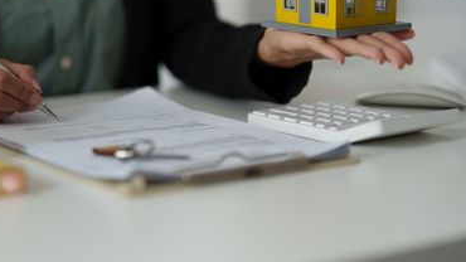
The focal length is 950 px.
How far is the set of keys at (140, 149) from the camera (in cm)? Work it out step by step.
Opposite edges: (94, 154), (184, 154)
Physical span ≈ 8.0 cm
Span in pixels = 184 − 94 = 90 px
Distance = focal length × physical span ÷ span in pixels = 950 × 8.0 ÷ 90 = 84.4 cm
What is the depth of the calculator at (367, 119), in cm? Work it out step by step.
Opposite edges: (247, 114), (450, 123)
Physical span ≈ 21.0 cm
Span in pixels = √((450 − 247)² + (123 − 114)²) = 203 px
Distance = focal length × physical span ÷ span in pixels = 950 × 21.0 ÷ 203 = 98.3 cm
